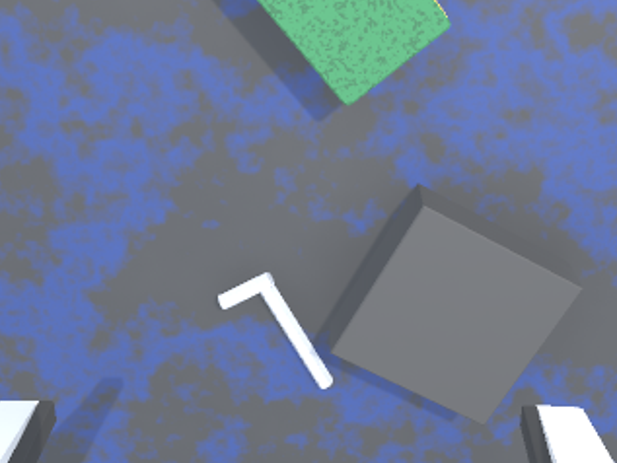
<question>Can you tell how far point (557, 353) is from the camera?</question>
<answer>approx. 478 millimeters</answer>
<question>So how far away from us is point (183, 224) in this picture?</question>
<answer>approx. 454 millimeters</answer>
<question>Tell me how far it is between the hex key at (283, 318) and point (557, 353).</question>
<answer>approx. 144 millimeters</answer>
